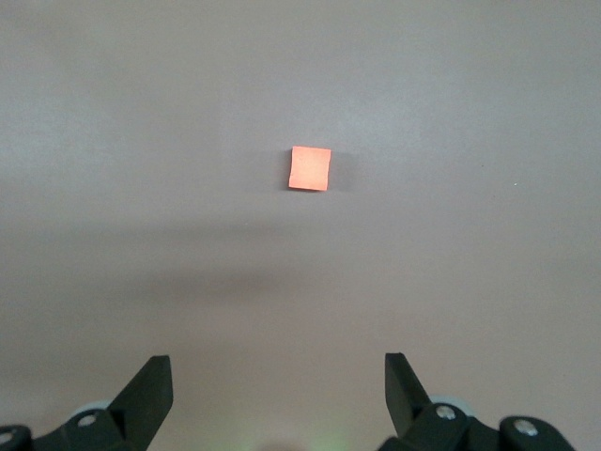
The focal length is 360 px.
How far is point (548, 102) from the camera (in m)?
0.590
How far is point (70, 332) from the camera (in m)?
0.673
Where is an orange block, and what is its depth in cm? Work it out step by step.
Pixel: (310, 169)
Opposite edges: (306, 191), (311, 146)
Apparent size = sqrt((311 - 306)^2 + (191 - 146)^2) = 45 px
Physical size ≈ 7.0 cm
Depth = focal length * physical size / apparent size = 360 * 7.0 / 45 = 56.0 cm
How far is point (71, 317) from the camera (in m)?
0.668
